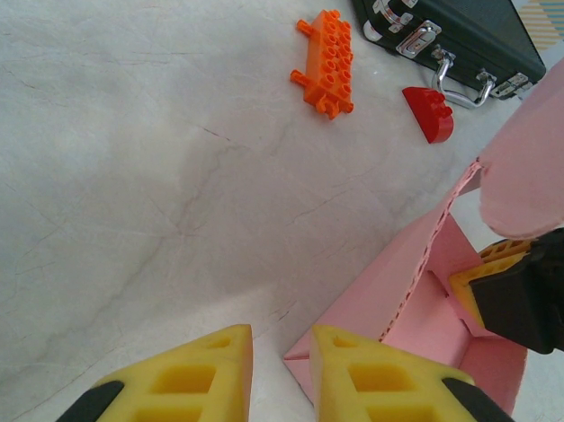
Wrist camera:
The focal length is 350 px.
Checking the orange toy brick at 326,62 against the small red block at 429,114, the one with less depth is the orange toy brick.
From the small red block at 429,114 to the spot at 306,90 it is 14.9 centimeters.
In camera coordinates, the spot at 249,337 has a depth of 8.4 centimeters.
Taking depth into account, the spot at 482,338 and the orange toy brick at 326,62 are 23.7 centimeters apart.
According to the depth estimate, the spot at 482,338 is 25.9 centimeters from the camera.
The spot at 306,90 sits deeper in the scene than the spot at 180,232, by 9.5 centimeters.
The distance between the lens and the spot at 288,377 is 18.1 centimeters.
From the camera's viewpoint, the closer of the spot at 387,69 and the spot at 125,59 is the spot at 125,59.
